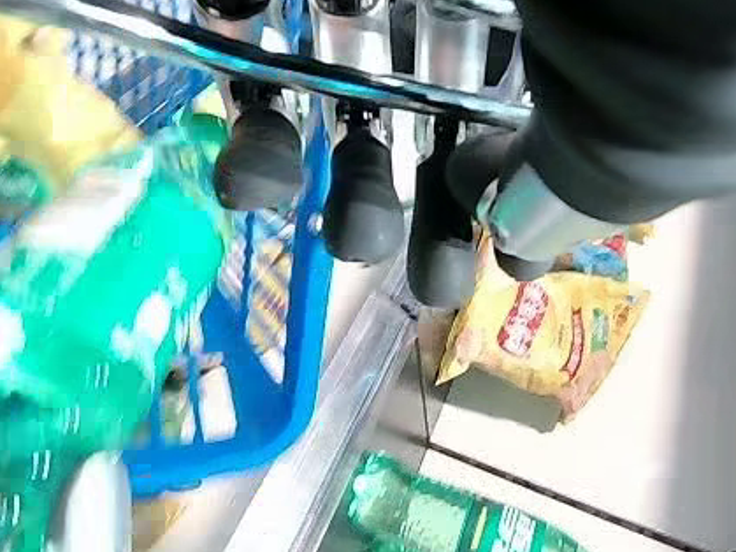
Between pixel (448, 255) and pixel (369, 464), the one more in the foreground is pixel (448, 255).
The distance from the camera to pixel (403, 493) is thirty-nine centimetres.
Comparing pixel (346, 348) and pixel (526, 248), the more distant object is pixel (346, 348).
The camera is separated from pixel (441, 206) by thirteen centimetres.
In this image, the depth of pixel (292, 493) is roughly thirty-two centimetres.
